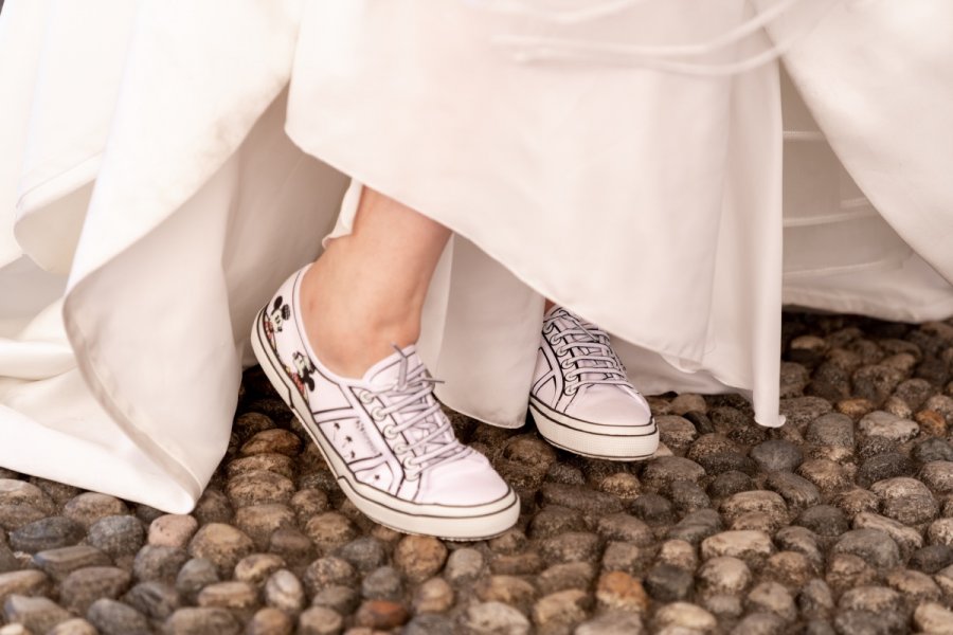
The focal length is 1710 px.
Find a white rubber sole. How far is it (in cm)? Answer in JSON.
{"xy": [378, 499], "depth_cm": 121.1}
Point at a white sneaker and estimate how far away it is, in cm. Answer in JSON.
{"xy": [384, 433], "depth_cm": 122.6}
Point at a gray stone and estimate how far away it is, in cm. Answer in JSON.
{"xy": [580, 499], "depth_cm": 127.2}
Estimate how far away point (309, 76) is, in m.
1.161
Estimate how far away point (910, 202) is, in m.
1.371
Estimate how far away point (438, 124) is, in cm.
114.5
